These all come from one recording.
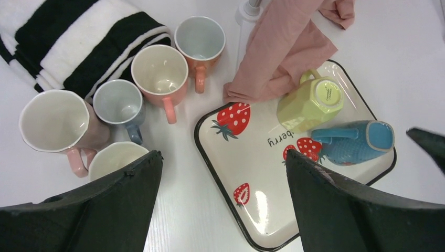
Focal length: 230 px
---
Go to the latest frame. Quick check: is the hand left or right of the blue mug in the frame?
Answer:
left
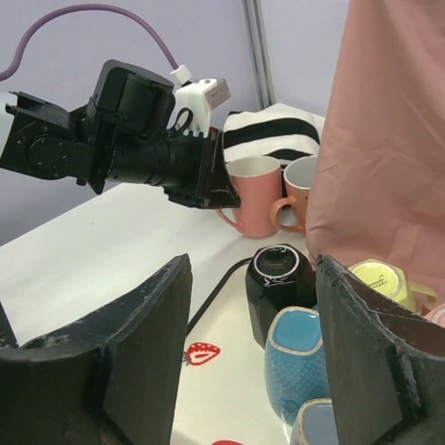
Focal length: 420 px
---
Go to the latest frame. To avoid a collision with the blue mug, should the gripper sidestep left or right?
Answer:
left
